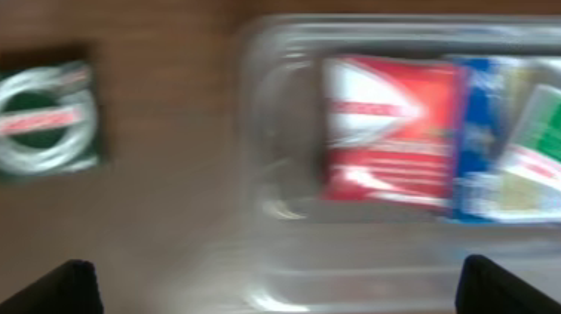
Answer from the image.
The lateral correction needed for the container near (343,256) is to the right.
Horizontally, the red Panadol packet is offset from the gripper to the right.
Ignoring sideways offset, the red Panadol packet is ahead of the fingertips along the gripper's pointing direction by 0.17 m.
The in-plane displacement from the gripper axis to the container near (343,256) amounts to 0.05 m right and 0.15 m down.
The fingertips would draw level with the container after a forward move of 0.17 m.
